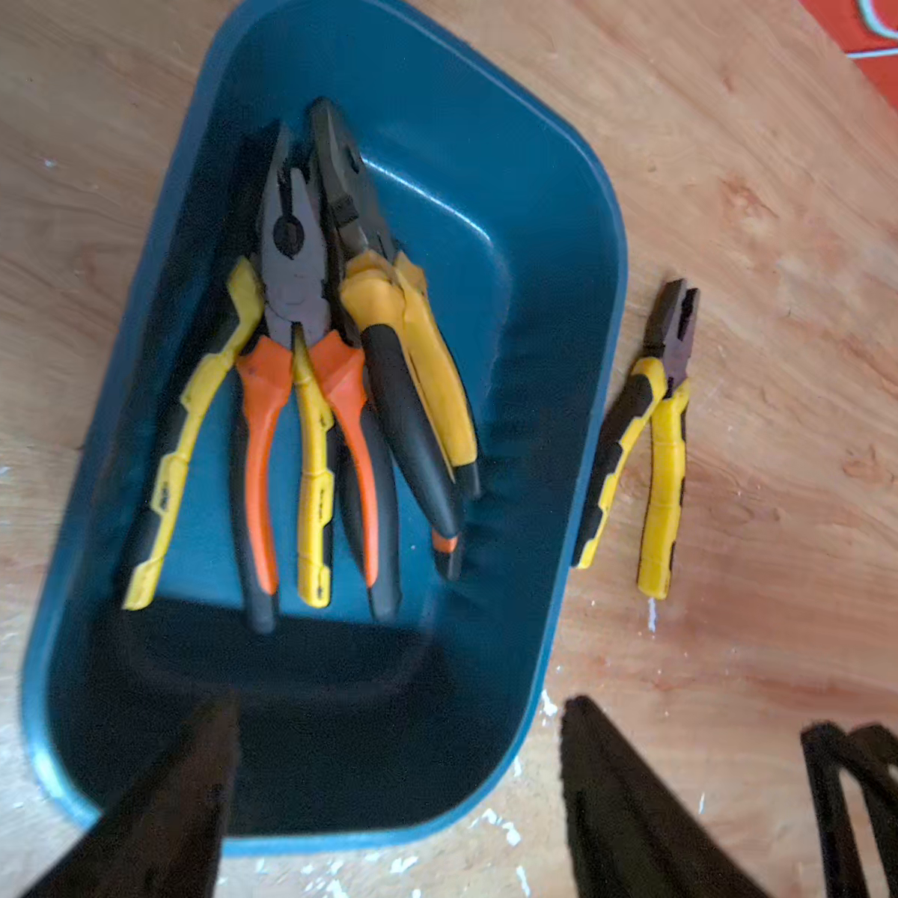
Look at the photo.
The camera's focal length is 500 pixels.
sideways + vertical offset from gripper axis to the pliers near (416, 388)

0.4 in to the right / 0.6 in up

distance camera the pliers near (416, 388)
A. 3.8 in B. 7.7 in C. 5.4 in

B. 7.7 in

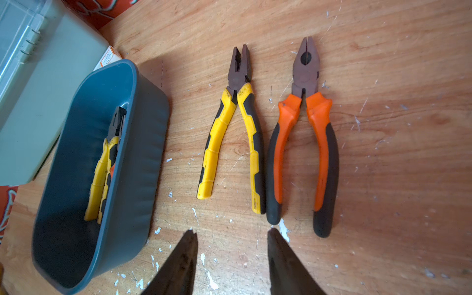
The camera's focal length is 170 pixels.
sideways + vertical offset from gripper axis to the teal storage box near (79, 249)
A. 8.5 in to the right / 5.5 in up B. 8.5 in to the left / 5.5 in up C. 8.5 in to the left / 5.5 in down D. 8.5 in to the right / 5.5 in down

C. 8.5 in to the left / 5.5 in down

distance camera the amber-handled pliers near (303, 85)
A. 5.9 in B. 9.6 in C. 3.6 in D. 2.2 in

A. 5.9 in

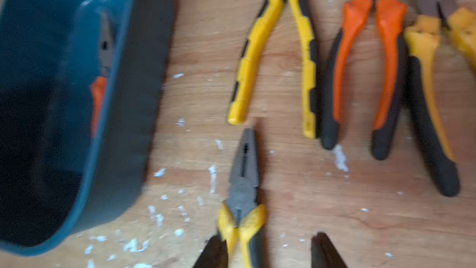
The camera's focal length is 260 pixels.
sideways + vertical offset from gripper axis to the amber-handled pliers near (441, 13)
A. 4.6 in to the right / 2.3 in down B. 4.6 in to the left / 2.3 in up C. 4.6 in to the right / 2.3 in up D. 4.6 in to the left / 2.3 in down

C. 4.6 in to the right / 2.3 in up

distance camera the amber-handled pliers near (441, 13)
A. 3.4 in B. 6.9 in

B. 6.9 in

